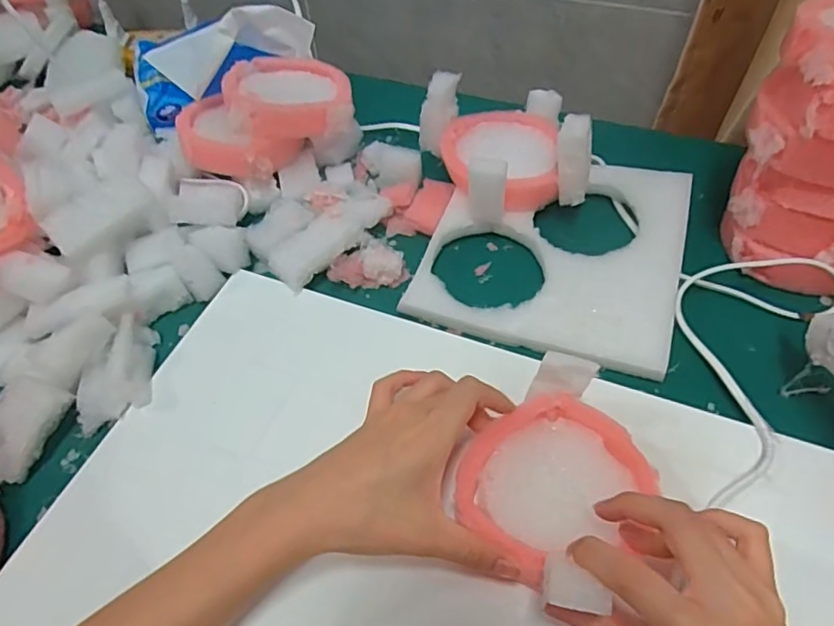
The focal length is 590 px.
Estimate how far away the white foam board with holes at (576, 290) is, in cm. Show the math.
Edge pixels: (400, 299), (675, 299)
Actual size: about 20.3 cm
Size in the image = 675 - 400 = 275 px
Depth = focal length * actual size / size in the image = 590 * 20.3 / 275 = 43.6 cm
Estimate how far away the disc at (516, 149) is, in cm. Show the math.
Edge pixels: (420, 147), (592, 147)
Actual size: about 13.4 cm
Size in the image = 592 - 420 = 172 px
Depth = focal length * actual size / size in the image = 590 * 13.4 / 172 = 46.0 cm
